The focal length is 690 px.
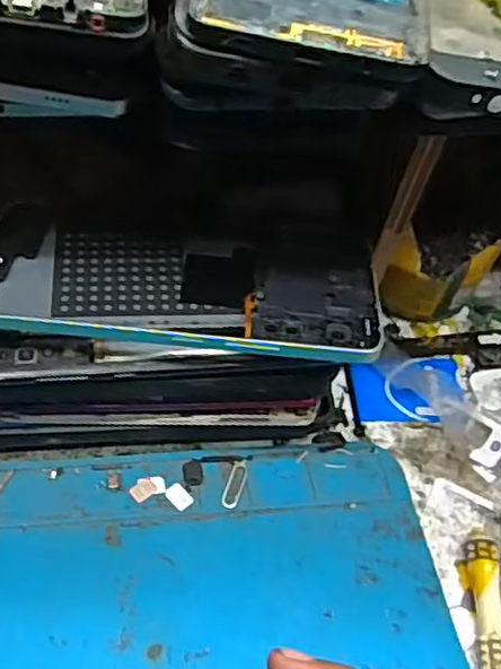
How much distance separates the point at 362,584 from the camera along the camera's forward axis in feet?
1.005

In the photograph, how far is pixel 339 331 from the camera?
0.284 meters

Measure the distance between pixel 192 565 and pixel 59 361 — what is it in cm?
11.0

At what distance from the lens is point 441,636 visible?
0.298 metres

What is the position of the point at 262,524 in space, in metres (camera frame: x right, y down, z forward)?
(0.005, 0.090, 0.317)

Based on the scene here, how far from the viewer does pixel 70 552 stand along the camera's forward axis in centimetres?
29.3

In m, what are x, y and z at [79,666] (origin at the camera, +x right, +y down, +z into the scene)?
(-0.069, 0.135, 0.262)

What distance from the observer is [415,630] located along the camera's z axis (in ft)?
0.974

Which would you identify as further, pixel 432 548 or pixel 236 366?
pixel 432 548

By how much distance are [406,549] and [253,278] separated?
14.5 centimetres

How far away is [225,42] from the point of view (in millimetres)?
209

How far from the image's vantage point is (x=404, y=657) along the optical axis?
0.944ft

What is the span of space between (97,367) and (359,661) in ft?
0.539

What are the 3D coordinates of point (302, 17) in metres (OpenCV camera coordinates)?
(0.014, -0.091, 0.215)

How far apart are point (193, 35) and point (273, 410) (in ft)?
0.544

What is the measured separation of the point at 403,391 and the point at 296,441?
6.6 centimetres

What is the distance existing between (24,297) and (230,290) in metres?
0.087

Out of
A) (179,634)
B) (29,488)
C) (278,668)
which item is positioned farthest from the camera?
(29,488)

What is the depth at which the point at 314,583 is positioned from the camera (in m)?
0.302

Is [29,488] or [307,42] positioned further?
[29,488]

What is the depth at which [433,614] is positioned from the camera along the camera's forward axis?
30.4 cm

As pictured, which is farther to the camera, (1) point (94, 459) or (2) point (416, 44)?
(1) point (94, 459)

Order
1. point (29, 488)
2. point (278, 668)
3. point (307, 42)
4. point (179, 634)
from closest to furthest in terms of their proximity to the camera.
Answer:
point (278, 668)
point (307, 42)
point (179, 634)
point (29, 488)
